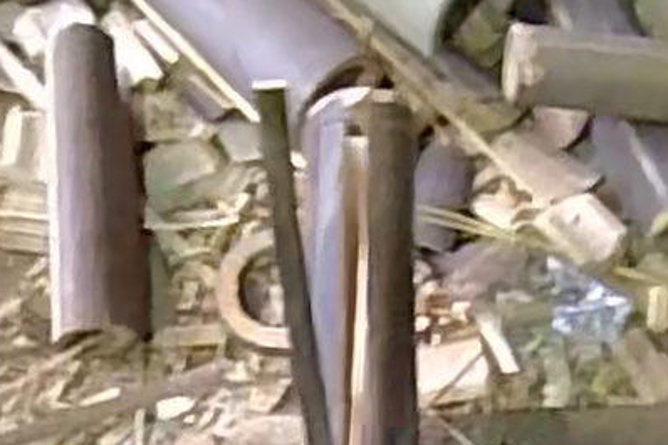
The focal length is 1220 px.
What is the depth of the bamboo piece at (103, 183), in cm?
70.3
